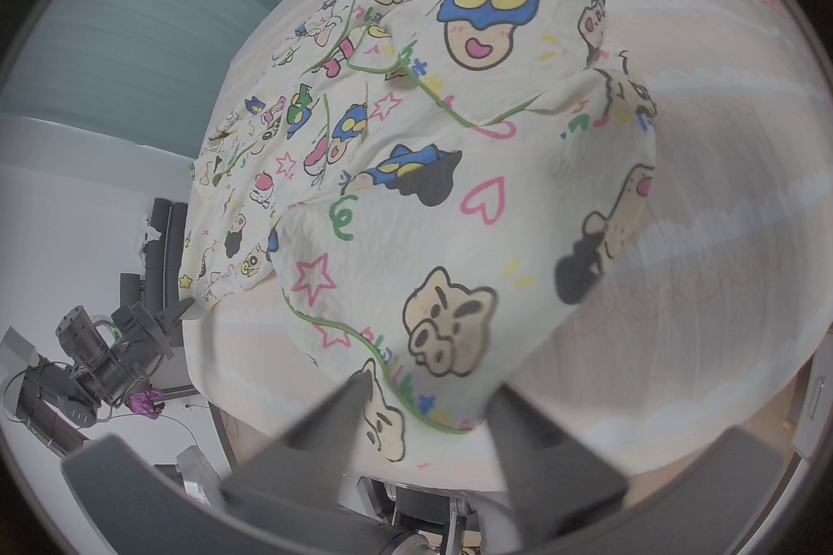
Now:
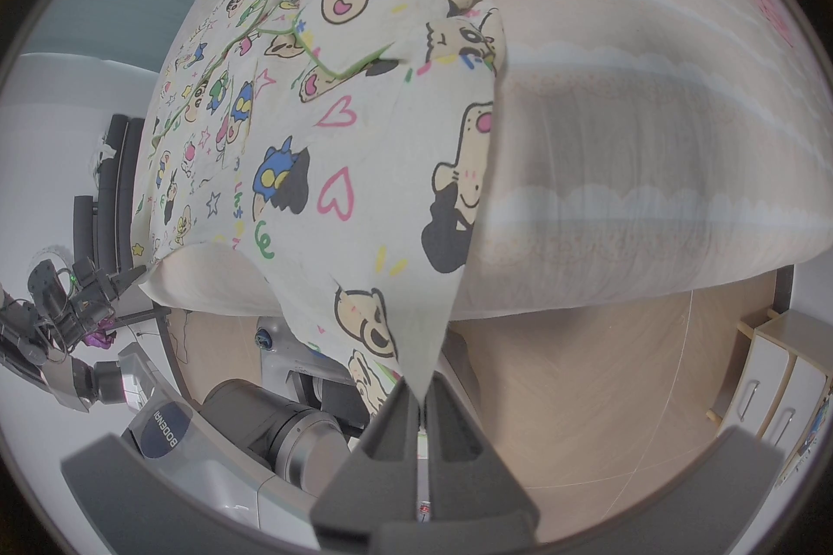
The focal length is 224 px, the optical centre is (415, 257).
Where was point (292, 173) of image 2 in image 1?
moved
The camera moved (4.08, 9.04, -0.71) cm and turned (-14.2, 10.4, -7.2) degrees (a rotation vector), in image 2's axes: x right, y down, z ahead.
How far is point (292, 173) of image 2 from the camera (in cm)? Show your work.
In image 1: it moved, so can't triangulate
Depth by eye ≈ 10.4 cm
